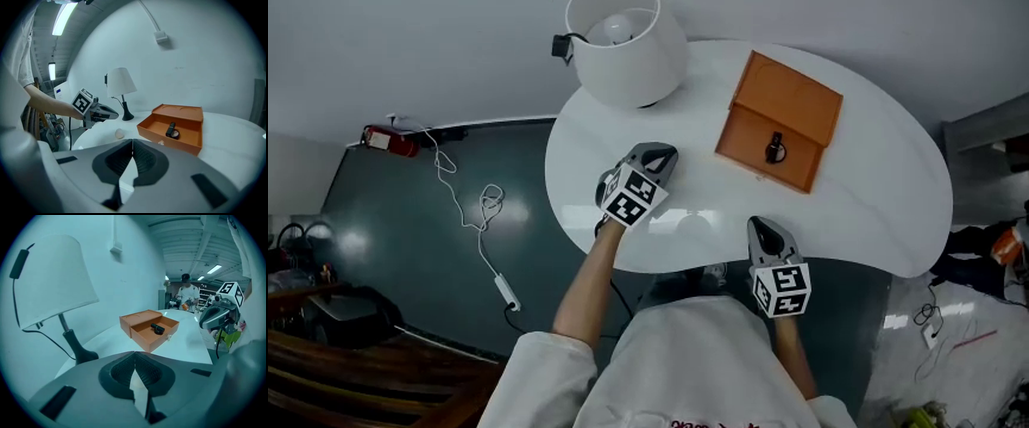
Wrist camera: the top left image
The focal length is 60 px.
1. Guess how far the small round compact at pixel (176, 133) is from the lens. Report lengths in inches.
8.1in
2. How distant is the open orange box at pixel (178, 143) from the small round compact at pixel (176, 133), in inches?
3.0in
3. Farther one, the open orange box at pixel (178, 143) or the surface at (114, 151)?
the open orange box at pixel (178, 143)
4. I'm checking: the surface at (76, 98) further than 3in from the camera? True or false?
true
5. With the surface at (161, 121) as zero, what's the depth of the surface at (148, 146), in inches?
-9.7in
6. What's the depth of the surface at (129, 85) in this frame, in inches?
14.4in
